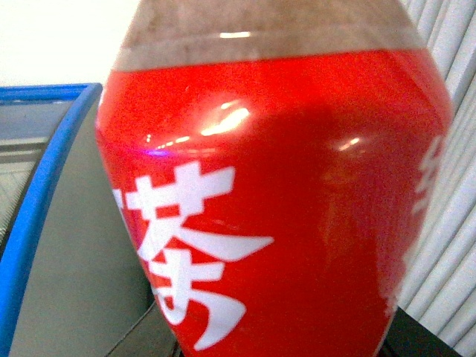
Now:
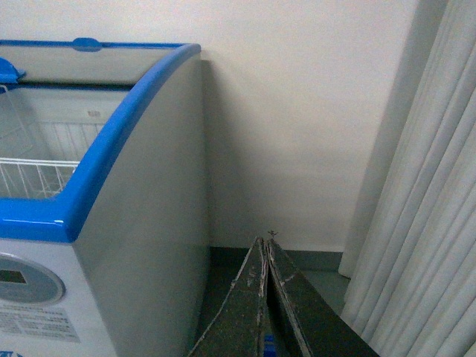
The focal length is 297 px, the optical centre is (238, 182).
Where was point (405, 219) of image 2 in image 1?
hidden
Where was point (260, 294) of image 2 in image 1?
on the gripper
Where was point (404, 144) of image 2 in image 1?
hidden
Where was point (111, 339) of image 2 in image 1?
out of view
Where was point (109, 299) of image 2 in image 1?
out of view
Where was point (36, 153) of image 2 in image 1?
out of view
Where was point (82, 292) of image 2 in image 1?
out of view
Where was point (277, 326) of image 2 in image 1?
on the gripper
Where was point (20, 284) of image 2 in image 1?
out of view
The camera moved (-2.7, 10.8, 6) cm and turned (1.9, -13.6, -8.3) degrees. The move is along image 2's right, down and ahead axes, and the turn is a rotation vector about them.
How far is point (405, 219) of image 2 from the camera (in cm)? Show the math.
Same point in image 1: hidden, so can't triangulate
Depth by eye ≈ 66.1 cm
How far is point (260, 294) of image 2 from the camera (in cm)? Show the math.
Same point in image 1: it moves with the camera, so can't triangulate
Depth by eye ≈ 7.3 cm
